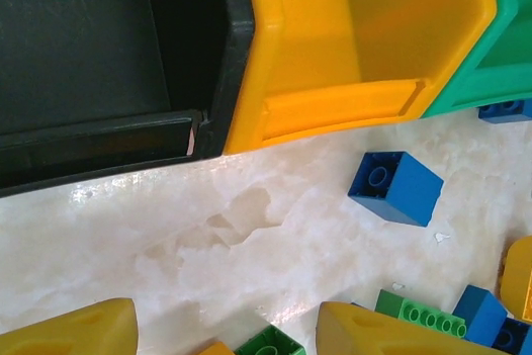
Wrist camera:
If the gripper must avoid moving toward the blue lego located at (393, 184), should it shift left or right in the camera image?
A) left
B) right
A)
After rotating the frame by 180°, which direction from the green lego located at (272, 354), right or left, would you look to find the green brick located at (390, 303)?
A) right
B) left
B)
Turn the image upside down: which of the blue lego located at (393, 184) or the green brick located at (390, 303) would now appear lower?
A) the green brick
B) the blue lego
B)
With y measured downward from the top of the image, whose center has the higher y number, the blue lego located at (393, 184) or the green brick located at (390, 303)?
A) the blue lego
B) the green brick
B)
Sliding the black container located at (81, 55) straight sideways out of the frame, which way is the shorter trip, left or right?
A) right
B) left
B)
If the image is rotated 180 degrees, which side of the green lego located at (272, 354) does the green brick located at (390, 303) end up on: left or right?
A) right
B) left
B)
